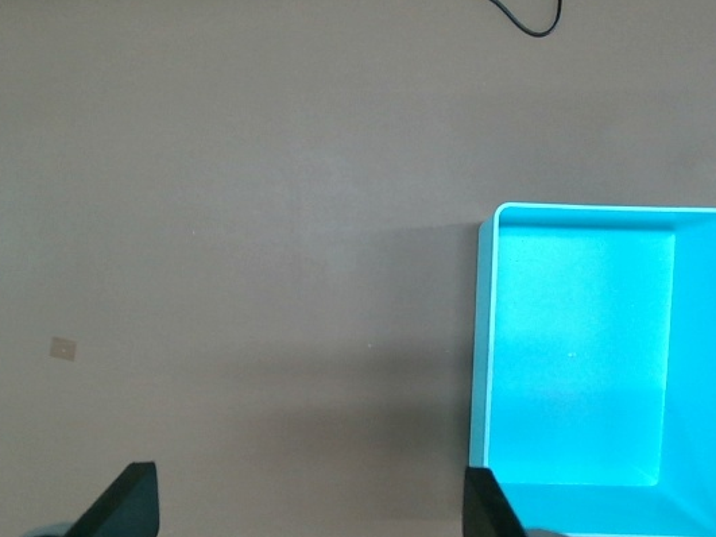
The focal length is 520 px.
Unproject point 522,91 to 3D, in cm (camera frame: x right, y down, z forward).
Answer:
(18.2, -19.6, 58.8)

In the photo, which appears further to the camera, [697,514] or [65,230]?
[65,230]

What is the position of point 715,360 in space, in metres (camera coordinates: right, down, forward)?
(0.354, 0.092, 0.514)

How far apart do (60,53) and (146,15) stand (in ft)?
0.35

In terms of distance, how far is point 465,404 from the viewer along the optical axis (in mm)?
591

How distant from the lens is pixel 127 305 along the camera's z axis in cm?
59.2

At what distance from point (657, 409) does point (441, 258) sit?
0.30 meters

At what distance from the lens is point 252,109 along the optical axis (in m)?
0.59

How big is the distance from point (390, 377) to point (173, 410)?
254 mm

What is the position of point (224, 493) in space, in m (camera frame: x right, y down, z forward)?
(-0.156, 0.262, 0.594)

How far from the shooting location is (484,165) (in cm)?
58.9

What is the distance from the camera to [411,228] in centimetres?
59.0

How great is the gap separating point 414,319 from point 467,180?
166 mm

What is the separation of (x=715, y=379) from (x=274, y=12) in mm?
600

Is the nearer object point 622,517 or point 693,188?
point 622,517

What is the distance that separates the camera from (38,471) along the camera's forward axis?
1.949ft

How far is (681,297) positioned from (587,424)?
0.570 ft

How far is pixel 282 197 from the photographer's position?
0.59m

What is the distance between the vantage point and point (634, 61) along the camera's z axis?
587 mm

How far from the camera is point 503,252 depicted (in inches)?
23.14

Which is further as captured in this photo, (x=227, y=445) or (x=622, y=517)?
(x=227, y=445)
